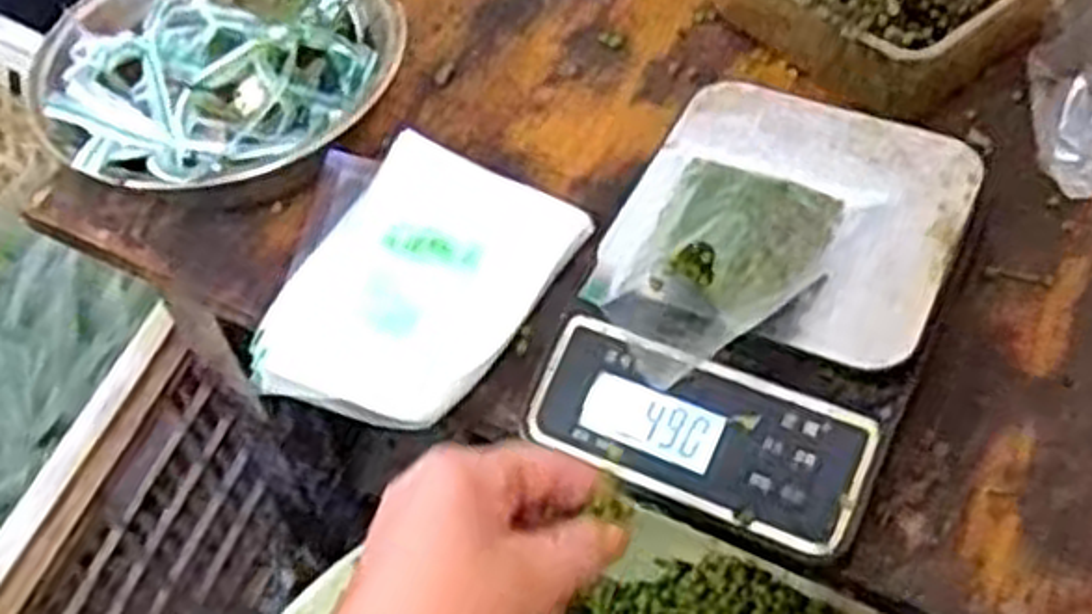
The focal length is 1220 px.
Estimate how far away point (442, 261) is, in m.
0.585
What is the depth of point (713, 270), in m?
0.492
